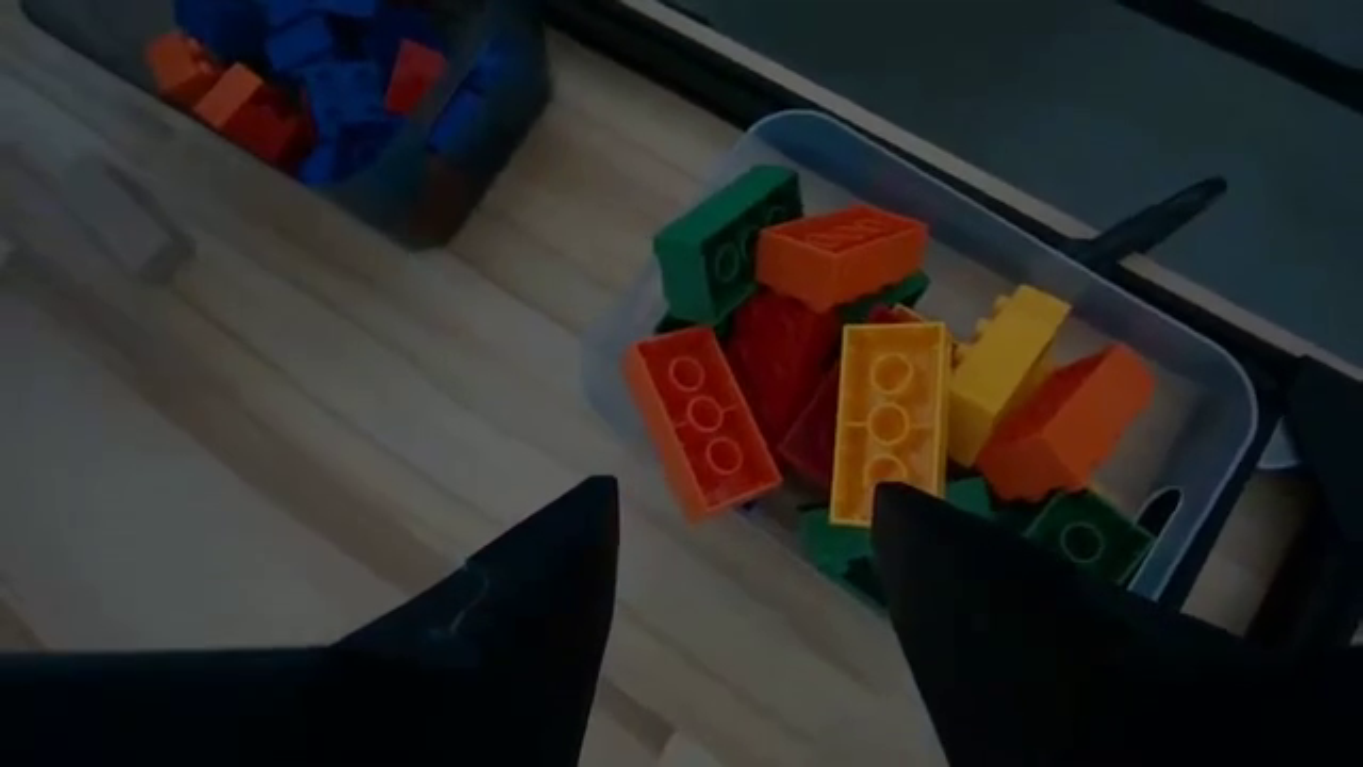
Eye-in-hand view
1. Is the small blue brick at (343, 84) too broad to fit between fingers with a 80 mm opening?
No.
2. The small blue brick at (343, 84) is the target. Which way does the yellow-orange block at (995, 373) have to move in the image to reach it, right or left?
Left.
3. If the robot picked up the small blue brick at (343, 84) and carried it to the orange brick at (1053, 444), would that object end up farther from the camera or closer to it than where it started?
Closer.
4. Which way must the orange brick at (1053, 444) move to reach the small blue brick at (343, 84), left or right?
Left.
